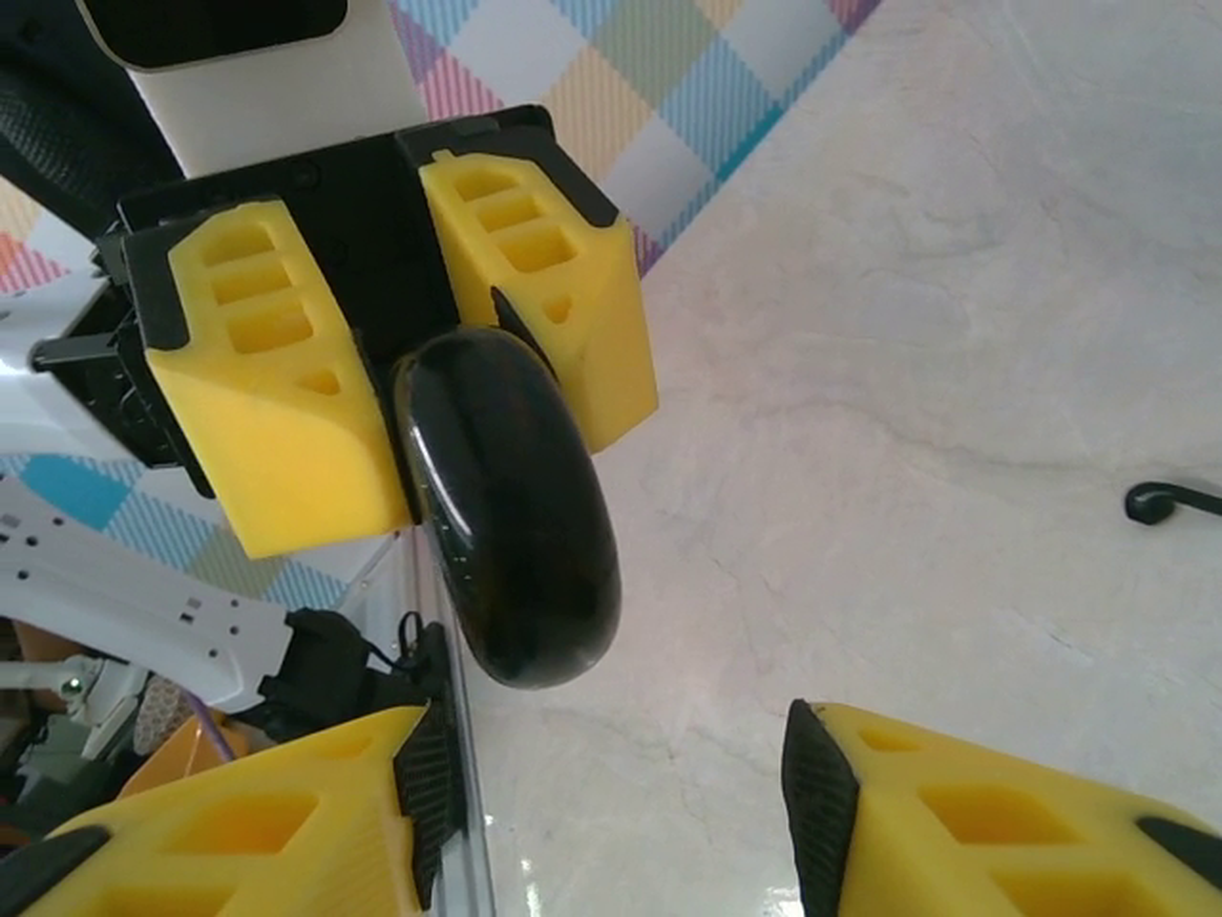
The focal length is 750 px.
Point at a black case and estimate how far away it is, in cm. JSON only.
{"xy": [512, 507], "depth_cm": 8.2}
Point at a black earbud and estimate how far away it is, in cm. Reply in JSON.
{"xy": [1169, 501], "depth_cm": 27.7}
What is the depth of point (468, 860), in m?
0.47
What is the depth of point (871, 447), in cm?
40.3
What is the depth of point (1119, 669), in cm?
26.6
